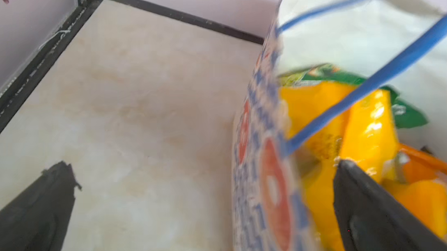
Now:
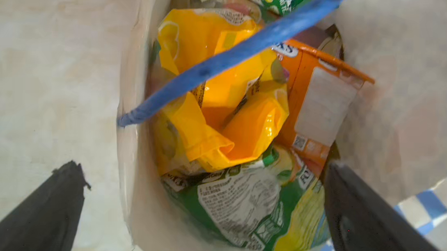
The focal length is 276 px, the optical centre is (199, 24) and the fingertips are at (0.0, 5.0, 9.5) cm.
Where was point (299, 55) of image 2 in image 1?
[410, 162]
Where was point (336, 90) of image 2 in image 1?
out of view
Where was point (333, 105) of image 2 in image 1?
out of view
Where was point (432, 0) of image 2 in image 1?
out of view
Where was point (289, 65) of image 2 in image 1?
[405, 170]
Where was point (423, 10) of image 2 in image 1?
out of view
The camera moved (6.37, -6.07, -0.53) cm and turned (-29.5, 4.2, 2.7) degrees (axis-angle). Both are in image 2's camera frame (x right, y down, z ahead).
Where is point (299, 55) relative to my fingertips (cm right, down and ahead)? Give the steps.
Match in image 1: (410, 162)
Lens distortion: small
Corrected for the turn = (410, 162) rotated by (29.5, -4.2, -2.7) degrees = (364, -1)
Shift in x = 364 - 299 = 65 px
Pixels from centre = 364 - 199 = 165 px
Depth = (focal length · move right - pixels from centre · move ahead) / shift = (276 · 6.37 - 165 · (-0.53)) / 65 = (1758.12 - (-87.45)) / 65 = 1845.57 / 65 = 28.4 cm
Right of the camera ≈ 10.3 cm
Down from the camera ≈ 3.0 cm
Offset = (right, down, depth) - fingertips = (10.3, 3.0, 28.4) - (0.0, 5.0, 9.5) = (10.3, -2.0, 18.9) cm
Would closing now pinch that exact spot? no
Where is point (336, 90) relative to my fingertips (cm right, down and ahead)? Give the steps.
Match in image 1: out of view, so can't triangulate
Depth by eye ≈ 27.6 cm
Right of the camera ≈ 13.8 cm
Down from the camera ≈ 6.3 cm
Offset = (right, down, depth) - fingertips = (13.8, 6.3, 27.6) - (0.0, 5.0, 9.5) = (13.8, 1.3, 18.1) cm
Would closing now pinch that exact spot? no
